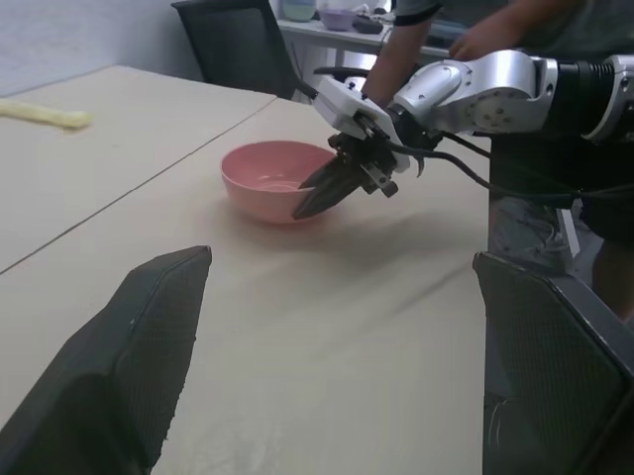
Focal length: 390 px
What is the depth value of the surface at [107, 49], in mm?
roughly 785 millimeters
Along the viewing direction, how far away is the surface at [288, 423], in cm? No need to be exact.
roughly 24 centimeters
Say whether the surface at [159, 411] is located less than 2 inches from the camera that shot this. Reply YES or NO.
NO
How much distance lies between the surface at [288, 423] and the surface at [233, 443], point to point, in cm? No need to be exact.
roughly 3 centimeters
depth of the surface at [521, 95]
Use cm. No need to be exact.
roughly 30 centimeters
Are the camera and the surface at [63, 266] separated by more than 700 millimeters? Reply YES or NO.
NO
